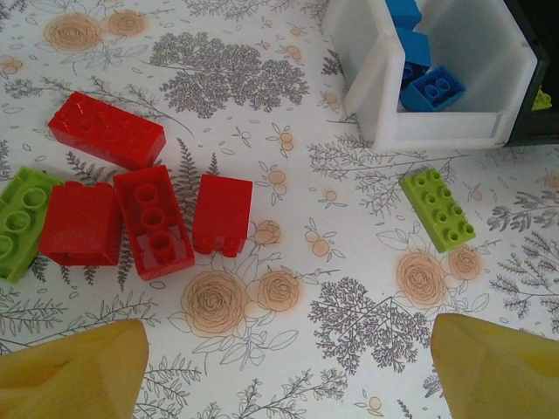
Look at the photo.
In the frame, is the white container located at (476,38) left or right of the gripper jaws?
right

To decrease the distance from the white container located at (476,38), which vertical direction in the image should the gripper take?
up

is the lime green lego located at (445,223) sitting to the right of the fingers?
yes

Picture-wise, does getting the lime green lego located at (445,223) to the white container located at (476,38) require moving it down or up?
up

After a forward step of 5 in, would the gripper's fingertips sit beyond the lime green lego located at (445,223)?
no

